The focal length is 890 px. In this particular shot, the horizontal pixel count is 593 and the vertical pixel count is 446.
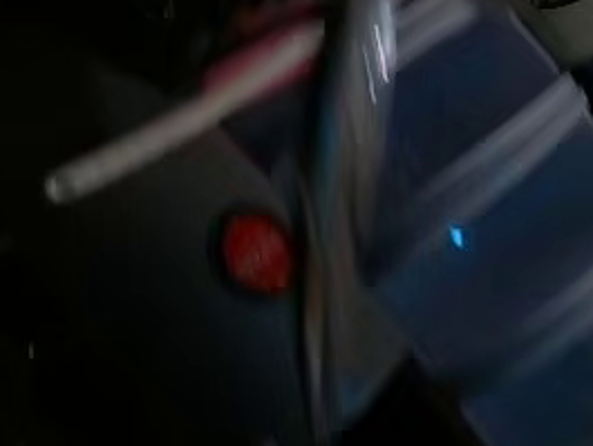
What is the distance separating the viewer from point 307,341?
0.414 m

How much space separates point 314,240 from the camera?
0.439m

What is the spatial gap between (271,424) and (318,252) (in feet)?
0.280

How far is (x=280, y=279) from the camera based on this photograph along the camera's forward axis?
416 mm

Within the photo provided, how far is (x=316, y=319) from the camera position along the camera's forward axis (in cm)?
42.0

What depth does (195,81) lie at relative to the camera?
1.335 feet

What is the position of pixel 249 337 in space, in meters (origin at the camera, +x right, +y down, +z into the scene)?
(-0.021, 0.051, 0.405)

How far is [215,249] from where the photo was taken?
410 millimetres

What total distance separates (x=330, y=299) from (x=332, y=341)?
20 mm

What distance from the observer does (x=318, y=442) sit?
0.405 meters

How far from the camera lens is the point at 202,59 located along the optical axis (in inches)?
14.85

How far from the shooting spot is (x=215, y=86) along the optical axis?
40.7cm

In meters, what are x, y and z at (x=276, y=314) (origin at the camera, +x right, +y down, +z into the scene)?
(-0.010, 0.042, 0.410)

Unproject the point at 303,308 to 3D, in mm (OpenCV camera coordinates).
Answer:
(3, 39, 418)
